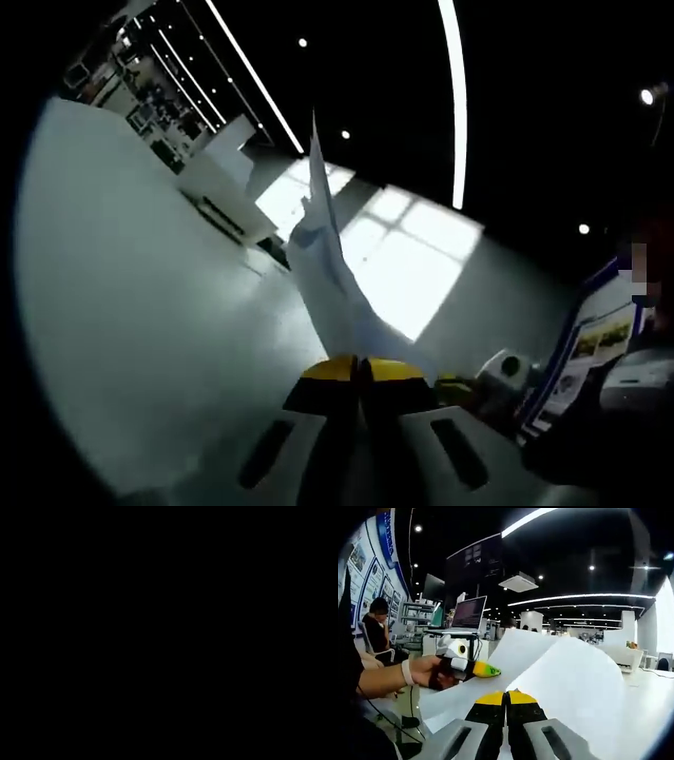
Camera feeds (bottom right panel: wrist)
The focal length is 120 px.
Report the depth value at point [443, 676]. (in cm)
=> The depth is 22.2 centimeters.
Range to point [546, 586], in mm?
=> 3760 millimeters, roughly.
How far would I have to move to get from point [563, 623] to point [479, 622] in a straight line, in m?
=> Estimated: 5.816 meters.
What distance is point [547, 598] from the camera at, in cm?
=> Depth: 446.7 centimeters.
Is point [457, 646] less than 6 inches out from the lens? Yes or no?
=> No
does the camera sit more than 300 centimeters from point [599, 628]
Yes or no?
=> Yes
